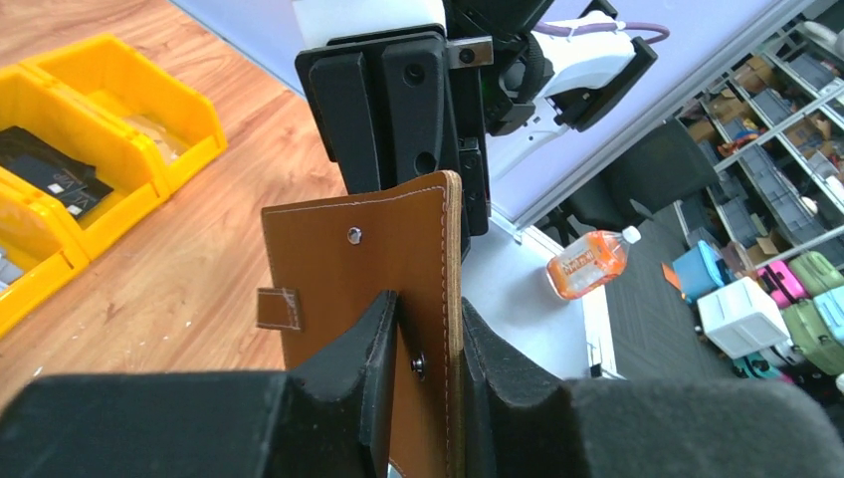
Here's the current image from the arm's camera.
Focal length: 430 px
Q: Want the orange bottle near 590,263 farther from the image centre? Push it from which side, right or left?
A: left
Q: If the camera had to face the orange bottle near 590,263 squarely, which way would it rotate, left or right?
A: right
